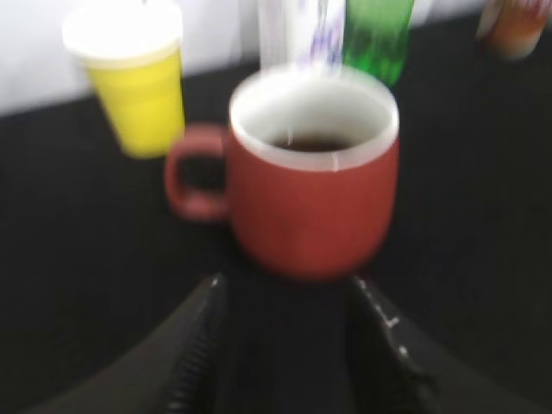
How far apart are the spot at (517,228) and the spot at (166,82) in real space, point to point? Report lengths in centimeters. Just the number.
Answer: 22.9
Depth to the spot at (59,386), please. Report lengths in centimeters. Just the number.
Answer: 18.6
Where in the image do you see any cup, and how far from the camera (in centimeters)? If it isn't there, say 'none'.
Answer: (312,216), 18.5 cm
